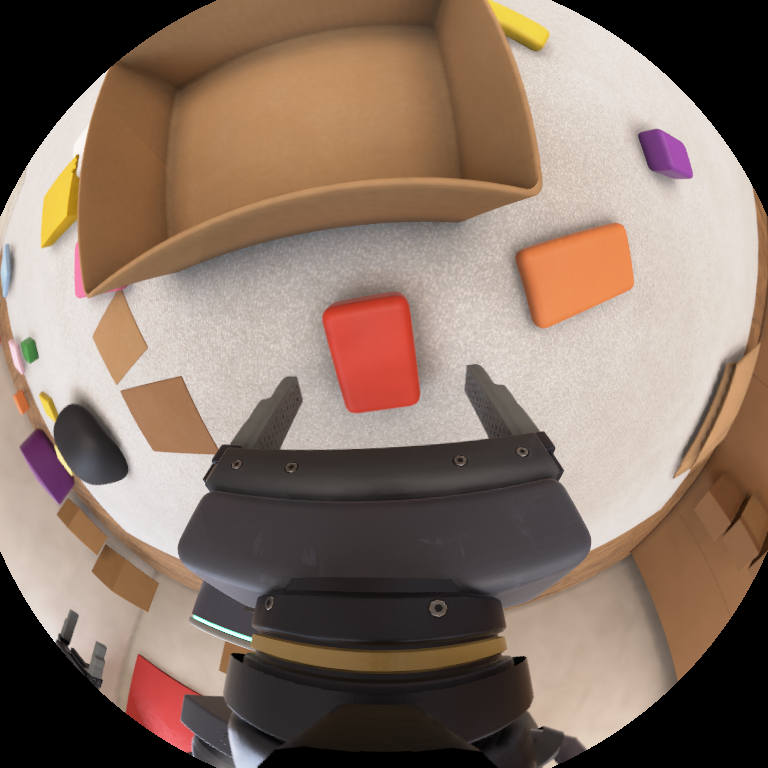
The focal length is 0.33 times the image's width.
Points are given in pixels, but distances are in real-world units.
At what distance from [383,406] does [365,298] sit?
0.093 m

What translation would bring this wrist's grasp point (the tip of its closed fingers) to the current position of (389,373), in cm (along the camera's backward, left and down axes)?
(-4.1, -0.6, -0.8)

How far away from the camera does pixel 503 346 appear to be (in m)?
0.231

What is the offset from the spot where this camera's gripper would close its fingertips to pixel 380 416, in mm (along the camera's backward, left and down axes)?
(-106, 2, 35)

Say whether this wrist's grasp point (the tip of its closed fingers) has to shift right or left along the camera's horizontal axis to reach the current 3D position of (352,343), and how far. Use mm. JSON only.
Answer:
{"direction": "left", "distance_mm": 23}

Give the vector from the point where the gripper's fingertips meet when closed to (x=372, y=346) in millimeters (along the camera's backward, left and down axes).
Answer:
(-30, 7, -29)

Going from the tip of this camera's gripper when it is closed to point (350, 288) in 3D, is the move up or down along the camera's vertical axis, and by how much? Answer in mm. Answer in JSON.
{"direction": "up", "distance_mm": 82}

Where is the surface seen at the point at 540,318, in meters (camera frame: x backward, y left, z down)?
(-0.199, -0.146, -0.061)

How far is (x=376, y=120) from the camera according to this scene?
130 mm

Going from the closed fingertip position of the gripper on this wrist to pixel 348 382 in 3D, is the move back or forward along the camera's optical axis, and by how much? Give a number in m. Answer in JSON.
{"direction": "forward", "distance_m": 0.045}

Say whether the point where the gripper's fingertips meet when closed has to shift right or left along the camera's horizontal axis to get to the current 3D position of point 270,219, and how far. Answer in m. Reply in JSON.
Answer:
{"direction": "left", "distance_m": 0.059}

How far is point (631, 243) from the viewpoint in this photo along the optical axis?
0.529 ft

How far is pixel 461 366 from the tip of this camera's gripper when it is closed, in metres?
0.111

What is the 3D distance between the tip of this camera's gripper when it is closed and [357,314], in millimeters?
57

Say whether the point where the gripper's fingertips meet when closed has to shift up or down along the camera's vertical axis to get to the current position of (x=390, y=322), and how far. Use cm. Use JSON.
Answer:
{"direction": "up", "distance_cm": 4.6}

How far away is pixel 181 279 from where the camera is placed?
190 millimetres

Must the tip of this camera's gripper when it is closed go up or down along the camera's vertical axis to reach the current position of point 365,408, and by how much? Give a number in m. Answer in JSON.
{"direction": "down", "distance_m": 0.022}

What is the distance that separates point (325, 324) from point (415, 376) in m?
0.085

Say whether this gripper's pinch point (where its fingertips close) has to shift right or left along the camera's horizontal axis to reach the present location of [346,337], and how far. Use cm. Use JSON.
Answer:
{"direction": "left", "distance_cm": 2.7}

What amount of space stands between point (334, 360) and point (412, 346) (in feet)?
0.210
